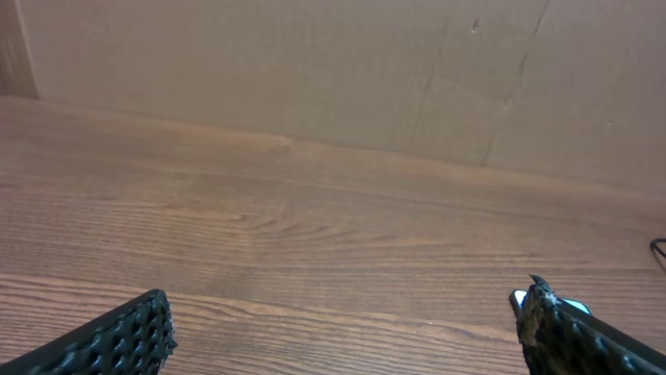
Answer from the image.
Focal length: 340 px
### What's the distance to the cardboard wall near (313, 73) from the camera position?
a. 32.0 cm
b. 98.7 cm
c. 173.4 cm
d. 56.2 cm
d

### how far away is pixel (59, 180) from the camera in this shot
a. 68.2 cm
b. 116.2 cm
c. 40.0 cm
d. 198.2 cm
c

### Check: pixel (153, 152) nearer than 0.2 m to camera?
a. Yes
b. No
b

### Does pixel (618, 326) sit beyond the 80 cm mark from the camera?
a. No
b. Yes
a

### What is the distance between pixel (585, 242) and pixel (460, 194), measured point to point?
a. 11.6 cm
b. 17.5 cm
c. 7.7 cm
b

